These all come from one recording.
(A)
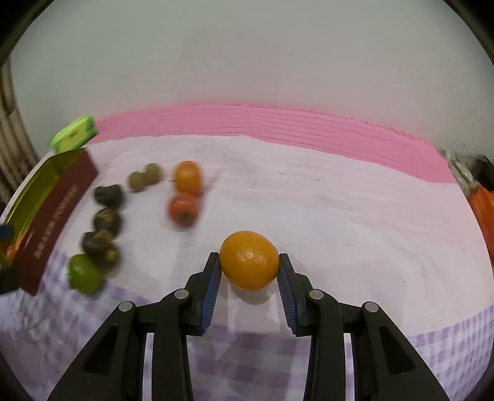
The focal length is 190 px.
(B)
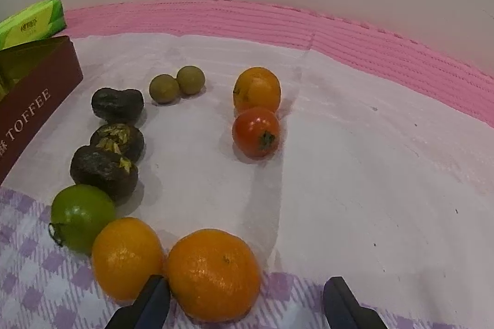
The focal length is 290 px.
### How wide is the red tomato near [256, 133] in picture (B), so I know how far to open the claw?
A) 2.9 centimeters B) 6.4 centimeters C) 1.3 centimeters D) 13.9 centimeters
A) 2.9 centimeters

